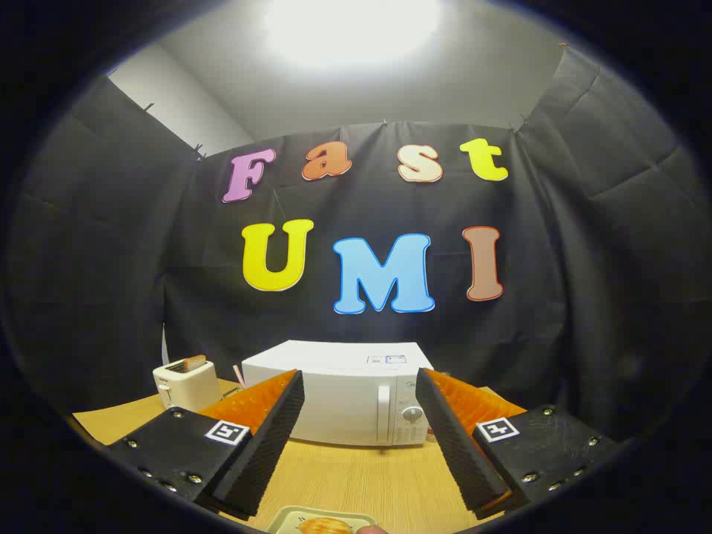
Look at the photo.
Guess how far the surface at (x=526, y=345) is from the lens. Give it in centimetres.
65.9 cm
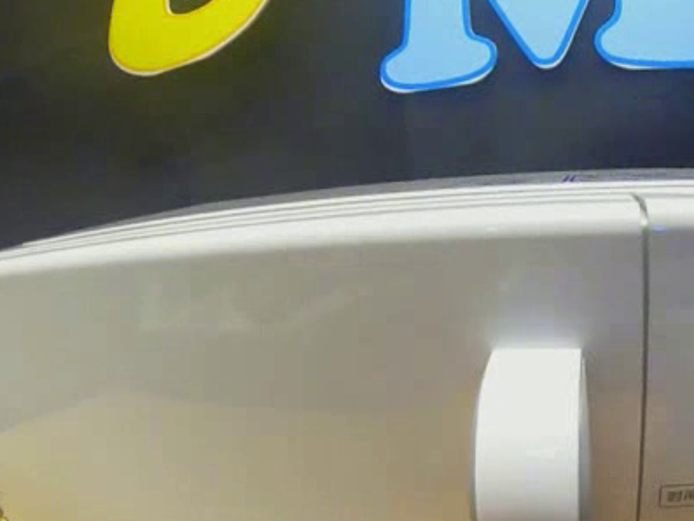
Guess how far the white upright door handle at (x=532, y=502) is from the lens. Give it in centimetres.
8.6 cm
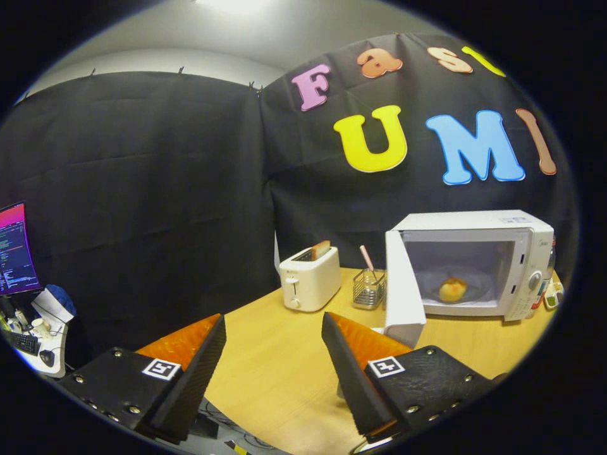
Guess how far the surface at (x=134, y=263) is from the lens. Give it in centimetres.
55.8 cm
